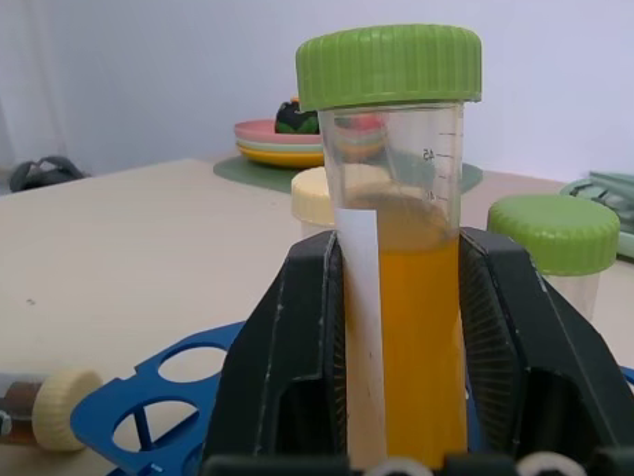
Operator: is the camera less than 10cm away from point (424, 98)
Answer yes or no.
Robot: Yes
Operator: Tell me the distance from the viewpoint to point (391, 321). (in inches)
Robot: 3.7in
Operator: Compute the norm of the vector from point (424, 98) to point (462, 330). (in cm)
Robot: 4.2cm
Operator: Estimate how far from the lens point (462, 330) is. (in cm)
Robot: 9.6cm
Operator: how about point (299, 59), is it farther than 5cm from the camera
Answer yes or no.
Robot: Yes
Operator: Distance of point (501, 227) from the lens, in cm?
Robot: 13.4cm
